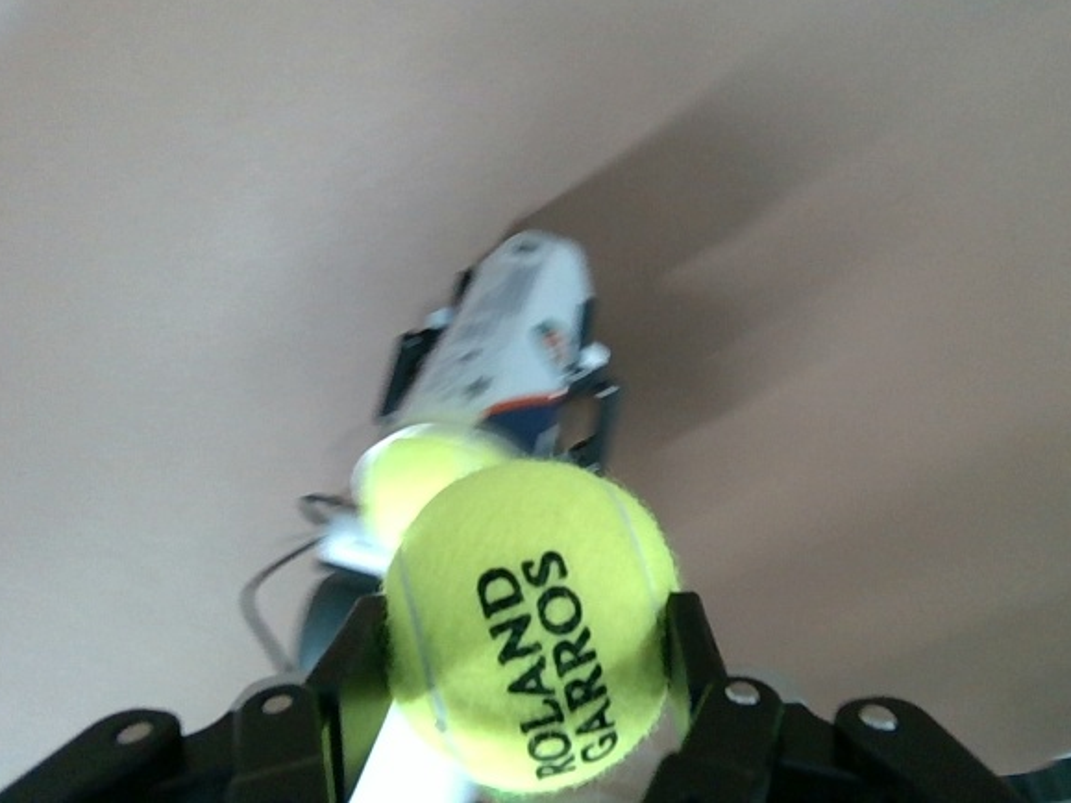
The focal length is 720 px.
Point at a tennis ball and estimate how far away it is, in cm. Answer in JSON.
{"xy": [528, 581], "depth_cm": 12.9}
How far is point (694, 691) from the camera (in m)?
0.119
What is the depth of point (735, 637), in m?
0.672
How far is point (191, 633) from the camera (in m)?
0.768
